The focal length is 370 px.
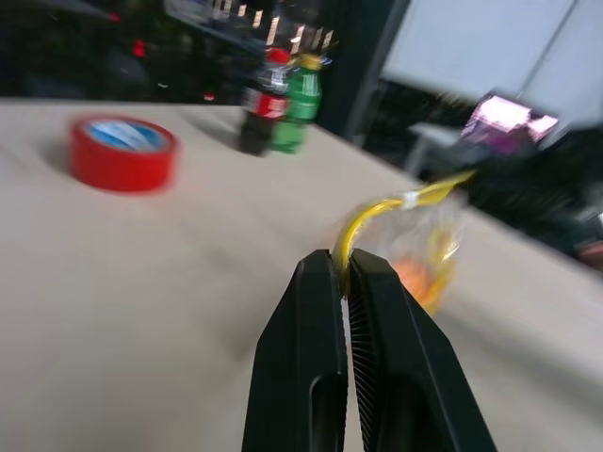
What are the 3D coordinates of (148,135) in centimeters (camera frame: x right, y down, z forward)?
(-16.3, -9.8, 39.1)

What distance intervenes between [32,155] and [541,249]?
689mm

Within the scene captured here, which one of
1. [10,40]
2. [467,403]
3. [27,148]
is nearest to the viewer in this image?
[467,403]

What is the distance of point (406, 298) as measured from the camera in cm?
7.2

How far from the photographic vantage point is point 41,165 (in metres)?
0.35

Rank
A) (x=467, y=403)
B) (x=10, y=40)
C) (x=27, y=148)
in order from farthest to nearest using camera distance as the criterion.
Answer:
(x=10, y=40) > (x=27, y=148) > (x=467, y=403)

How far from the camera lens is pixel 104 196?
343mm

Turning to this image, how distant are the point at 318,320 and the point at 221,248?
0.27m

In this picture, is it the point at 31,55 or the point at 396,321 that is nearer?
the point at 396,321

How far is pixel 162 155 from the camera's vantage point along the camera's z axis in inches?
14.91

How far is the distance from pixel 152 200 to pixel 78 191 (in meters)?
0.06

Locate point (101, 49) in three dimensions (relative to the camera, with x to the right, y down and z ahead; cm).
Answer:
(-49.2, -43.7, 89.6)

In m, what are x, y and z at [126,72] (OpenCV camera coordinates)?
(-0.448, -0.395, 0.936)

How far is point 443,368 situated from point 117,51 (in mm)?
1086

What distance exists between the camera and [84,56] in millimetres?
880

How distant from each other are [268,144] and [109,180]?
24.5 centimetres

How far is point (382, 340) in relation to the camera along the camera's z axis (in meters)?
0.06

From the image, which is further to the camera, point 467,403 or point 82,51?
point 82,51

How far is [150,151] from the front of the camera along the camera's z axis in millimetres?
368

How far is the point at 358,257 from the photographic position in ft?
0.29

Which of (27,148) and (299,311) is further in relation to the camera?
(27,148)

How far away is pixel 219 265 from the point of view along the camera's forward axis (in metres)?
0.31

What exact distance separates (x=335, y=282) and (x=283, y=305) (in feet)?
0.04
